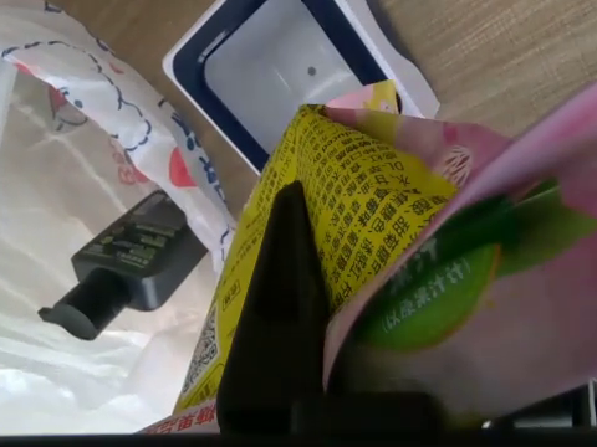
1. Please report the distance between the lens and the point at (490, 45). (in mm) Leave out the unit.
210
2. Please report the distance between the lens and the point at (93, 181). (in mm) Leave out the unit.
357
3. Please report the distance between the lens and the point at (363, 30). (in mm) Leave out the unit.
182
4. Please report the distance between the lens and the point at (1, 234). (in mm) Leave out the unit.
320
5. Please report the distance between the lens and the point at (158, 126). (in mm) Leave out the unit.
218
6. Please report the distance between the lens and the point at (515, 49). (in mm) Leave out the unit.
208
